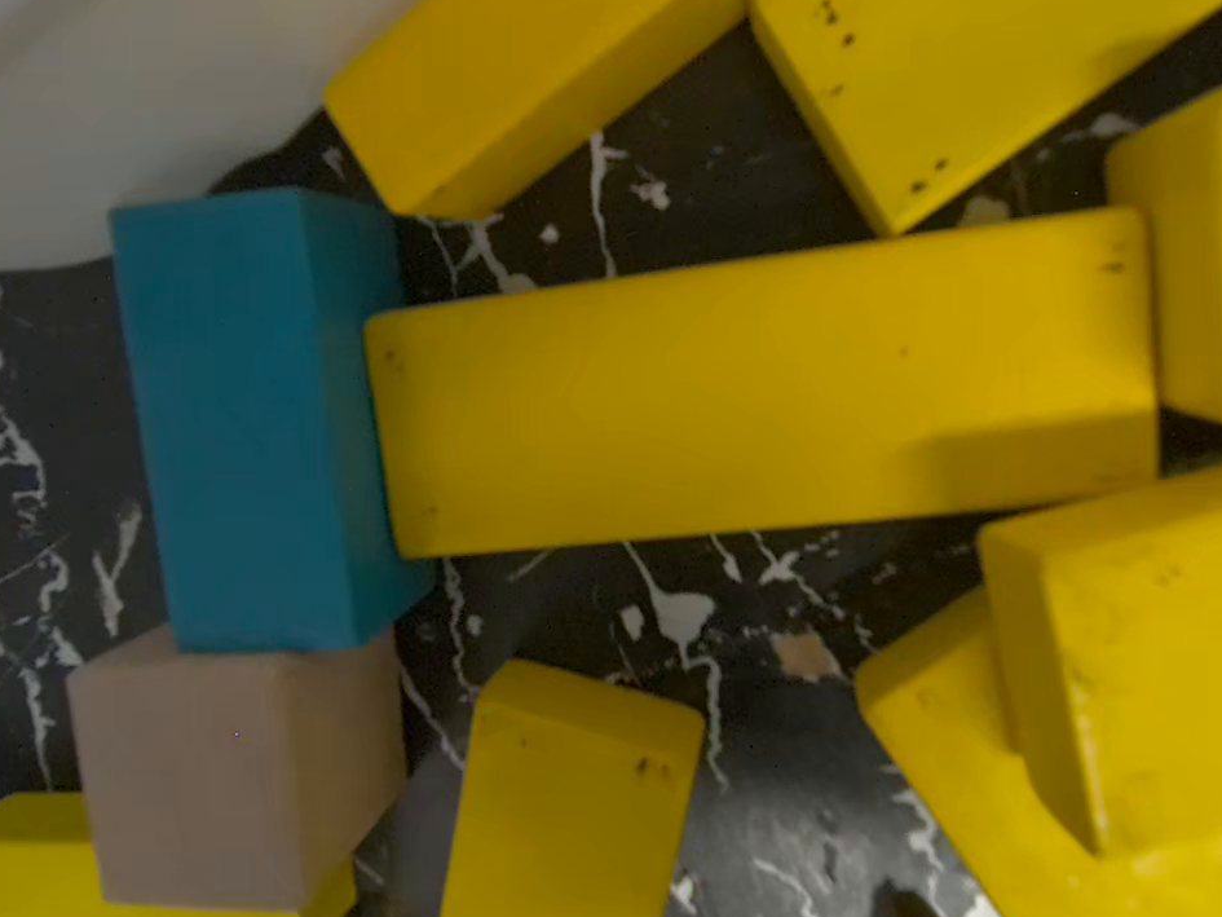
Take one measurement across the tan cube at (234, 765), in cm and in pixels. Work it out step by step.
Real size: about 3.0 cm
Edge pixels: (230, 911), (238, 655)
Apparent size = sqrt((238 - 230)^2 + (911 - 655)^2) = 256 px
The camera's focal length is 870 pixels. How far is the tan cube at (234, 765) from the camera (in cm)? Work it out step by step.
Depth = focal length * real size / apparent size = 870 * 3.0 / 256 = 10.2 cm
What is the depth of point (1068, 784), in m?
0.088
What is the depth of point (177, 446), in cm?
10.1
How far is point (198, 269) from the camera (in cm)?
9.7
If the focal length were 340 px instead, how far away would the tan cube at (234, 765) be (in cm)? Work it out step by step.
Depth = focal length * real size / apparent size = 340 * 3.0 / 256 = 4.0 cm
